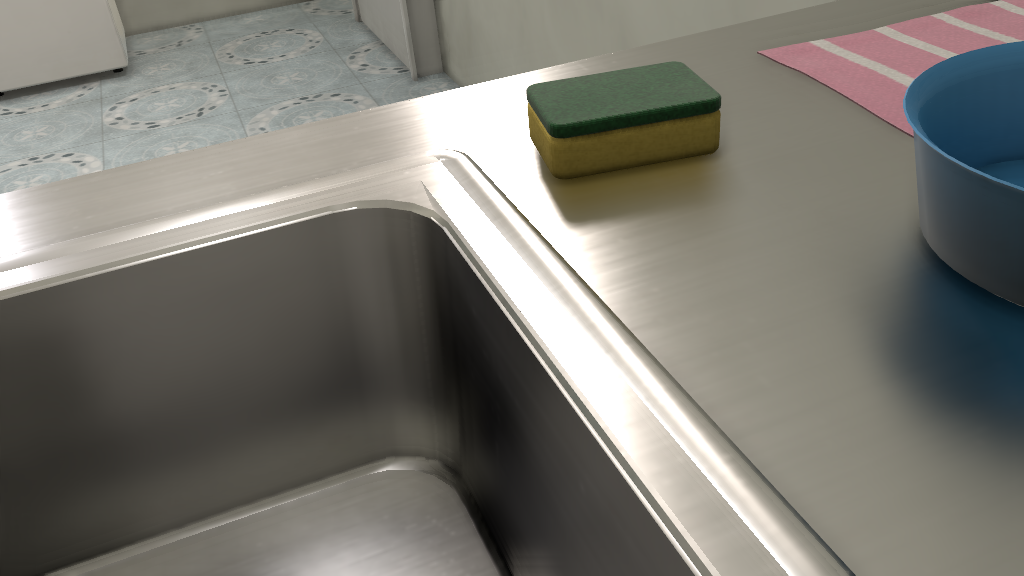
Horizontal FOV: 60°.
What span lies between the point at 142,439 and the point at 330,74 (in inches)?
118.81

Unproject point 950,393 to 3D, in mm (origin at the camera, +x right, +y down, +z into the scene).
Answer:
(154, 37, 309)

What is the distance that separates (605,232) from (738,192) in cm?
7.5

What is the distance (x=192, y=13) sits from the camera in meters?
4.044

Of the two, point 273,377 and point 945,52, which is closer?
point 273,377

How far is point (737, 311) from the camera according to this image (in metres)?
0.360

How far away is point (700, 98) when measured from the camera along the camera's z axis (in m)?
0.465

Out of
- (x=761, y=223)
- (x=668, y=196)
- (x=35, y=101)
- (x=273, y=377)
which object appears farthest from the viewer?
(x=35, y=101)

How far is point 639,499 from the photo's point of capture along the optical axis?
0.929 feet

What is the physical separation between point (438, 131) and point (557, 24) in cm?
171.8

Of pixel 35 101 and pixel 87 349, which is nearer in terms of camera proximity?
pixel 87 349

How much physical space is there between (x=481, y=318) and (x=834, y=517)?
189 millimetres

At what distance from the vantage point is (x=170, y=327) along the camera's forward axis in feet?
1.504

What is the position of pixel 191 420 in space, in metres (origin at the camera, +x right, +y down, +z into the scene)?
(-0.177, 0.073, 0.486)

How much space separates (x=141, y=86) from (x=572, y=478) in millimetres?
3491

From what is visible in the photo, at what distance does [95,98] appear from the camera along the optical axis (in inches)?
131.16

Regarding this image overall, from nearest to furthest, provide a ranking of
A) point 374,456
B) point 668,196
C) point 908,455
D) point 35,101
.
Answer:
point 908,455 → point 668,196 → point 374,456 → point 35,101

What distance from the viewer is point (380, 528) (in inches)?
19.80

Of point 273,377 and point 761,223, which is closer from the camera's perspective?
point 761,223

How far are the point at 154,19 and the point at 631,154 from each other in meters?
4.073

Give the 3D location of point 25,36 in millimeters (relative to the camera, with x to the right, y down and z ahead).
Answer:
(-1818, -940, 3297)

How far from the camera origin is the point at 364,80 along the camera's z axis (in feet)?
10.620

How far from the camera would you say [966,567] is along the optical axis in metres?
0.250
